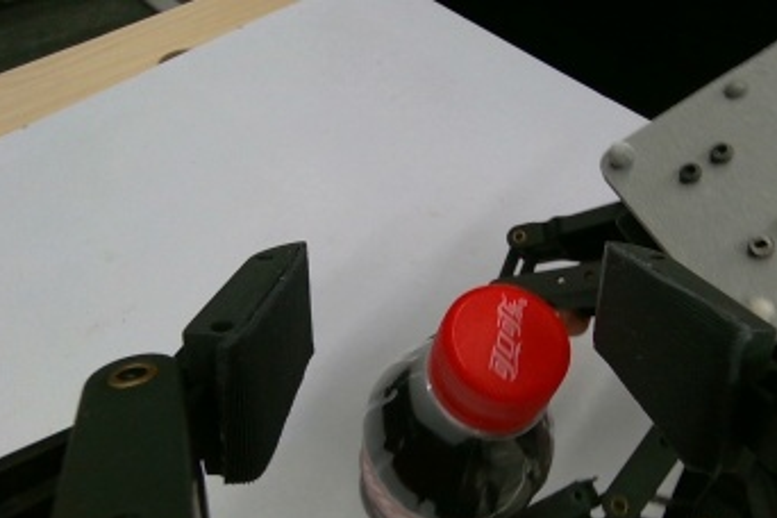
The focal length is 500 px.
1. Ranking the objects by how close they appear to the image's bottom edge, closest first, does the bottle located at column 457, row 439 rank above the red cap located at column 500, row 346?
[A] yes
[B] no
[A] yes
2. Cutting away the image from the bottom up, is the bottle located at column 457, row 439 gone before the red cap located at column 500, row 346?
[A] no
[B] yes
[B] yes
